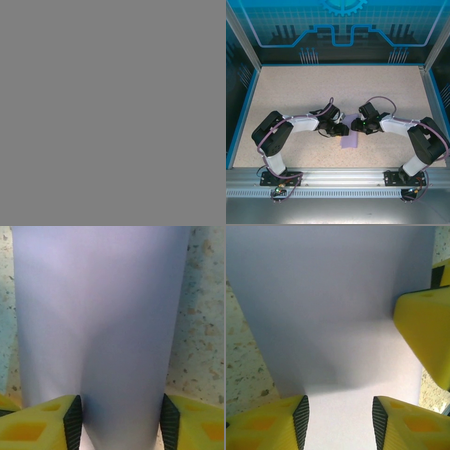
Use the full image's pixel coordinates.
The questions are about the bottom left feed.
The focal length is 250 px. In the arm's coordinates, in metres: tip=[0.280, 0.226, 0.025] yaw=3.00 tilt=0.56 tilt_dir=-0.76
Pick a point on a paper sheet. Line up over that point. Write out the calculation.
Paper sheet: pixel (103, 288)
Spot straight below the gripper: (128, 399)
Error right in the picture ~ -0.009 m
Error up in the picture ~ 0.044 m
Picture right, in the arm's axes = (cos(yaw), sin(yaw)) = (cos(3.00), sin(3.00)) = (-0.990, 0.141)
Picture up, in the arm's axes = (-sin(yaw), cos(yaw)) = (-0.141, -0.990)
Move = error right * picture right + error up * picture up = -0.009 * (-0.990, 0.141) + 0.044 * (-0.141, -0.990) = (0.003, -0.045) m
Target = tip + move = (0.280, 0.226) + (0.003, -0.045) = (0.283, 0.181) m
Length of the move = sqrt(0.003**2 + (-0.045)**2) = 0.045 m
Lined up already (within 0.02 m)? 0.045 >= 0.02, so no
